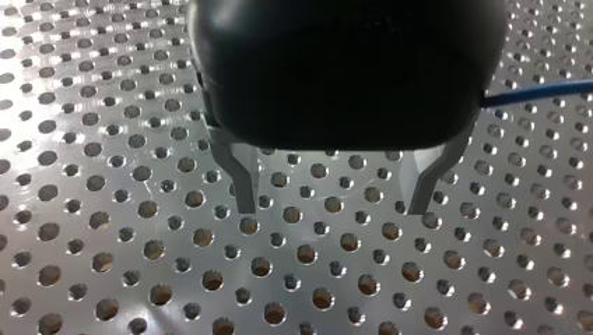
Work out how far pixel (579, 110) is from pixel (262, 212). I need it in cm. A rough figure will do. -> 19cm
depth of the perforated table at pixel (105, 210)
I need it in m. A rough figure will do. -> 0.18m
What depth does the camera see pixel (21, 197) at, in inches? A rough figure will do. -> 7in
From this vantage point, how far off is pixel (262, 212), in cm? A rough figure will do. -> 19cm
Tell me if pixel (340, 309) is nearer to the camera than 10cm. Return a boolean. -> false
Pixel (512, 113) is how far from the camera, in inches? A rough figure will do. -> 9in
